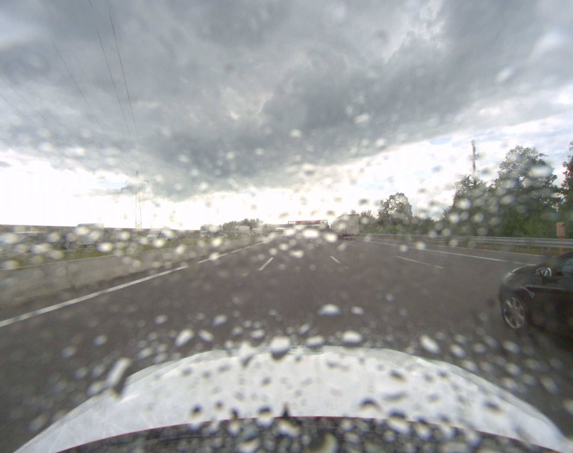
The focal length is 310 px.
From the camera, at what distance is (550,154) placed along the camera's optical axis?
139 feet

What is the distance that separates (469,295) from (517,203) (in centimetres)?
3829

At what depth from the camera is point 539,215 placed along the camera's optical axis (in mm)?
29225

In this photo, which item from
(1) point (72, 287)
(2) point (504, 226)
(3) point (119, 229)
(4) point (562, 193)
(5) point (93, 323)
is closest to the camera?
(5) point (93, 323)

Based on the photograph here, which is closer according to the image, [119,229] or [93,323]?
[93,323]

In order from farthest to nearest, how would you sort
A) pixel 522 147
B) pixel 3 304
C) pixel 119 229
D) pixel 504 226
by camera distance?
1. pixel 119 229
2. pixel 522 147
3. pixel 504 226
4. pixel 3 304

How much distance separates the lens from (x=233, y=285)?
29.0 feet

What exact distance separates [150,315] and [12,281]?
400cm

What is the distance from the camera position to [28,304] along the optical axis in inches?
277

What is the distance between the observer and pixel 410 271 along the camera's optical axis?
35.9 feet

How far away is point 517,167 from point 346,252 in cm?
3726

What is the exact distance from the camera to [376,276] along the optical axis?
9.91 metres

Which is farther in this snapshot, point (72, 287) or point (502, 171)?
point (502, 171)

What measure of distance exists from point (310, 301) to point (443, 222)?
51564 mm

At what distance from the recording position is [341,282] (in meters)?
8.91

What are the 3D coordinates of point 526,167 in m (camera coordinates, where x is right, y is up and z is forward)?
(32.32, 7.83, 40.86)

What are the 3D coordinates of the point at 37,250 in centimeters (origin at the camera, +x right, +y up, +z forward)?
(-1003, -96, 1273)

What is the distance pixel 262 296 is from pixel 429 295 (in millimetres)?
3827

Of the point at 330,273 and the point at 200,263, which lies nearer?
the point at 330,273

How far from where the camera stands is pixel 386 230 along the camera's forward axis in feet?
229

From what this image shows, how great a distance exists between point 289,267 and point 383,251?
34.9 ft

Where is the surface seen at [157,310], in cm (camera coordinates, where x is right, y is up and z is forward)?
(-259, -168, 629)

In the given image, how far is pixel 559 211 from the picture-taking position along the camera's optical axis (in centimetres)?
3182
